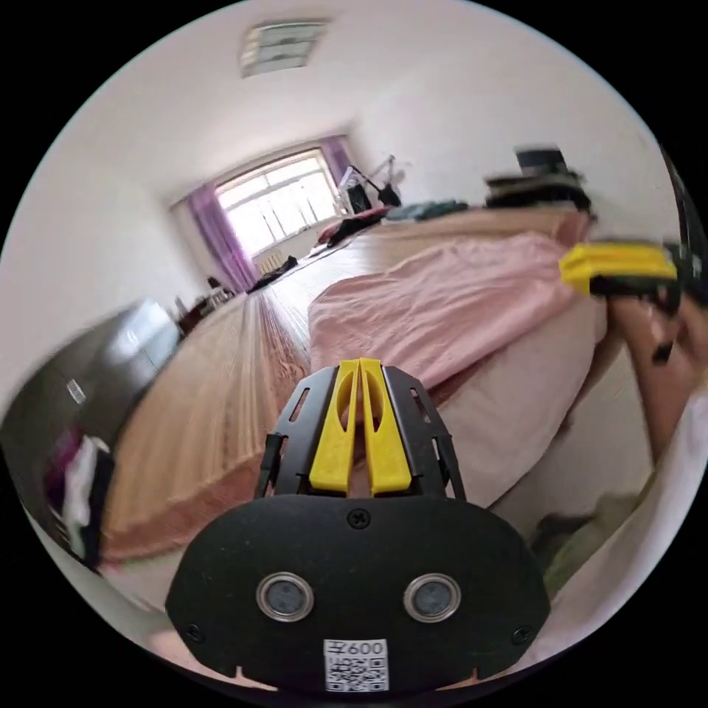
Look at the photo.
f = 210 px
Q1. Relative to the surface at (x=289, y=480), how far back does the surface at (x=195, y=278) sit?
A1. 10.4 ft

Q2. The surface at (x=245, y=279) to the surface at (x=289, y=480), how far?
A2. 16.4 ft

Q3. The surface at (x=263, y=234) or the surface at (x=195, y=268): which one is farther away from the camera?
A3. the surface at (x=263, y=234)

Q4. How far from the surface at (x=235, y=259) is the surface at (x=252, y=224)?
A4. 3.1 ft

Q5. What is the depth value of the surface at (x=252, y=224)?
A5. 12.4 ft

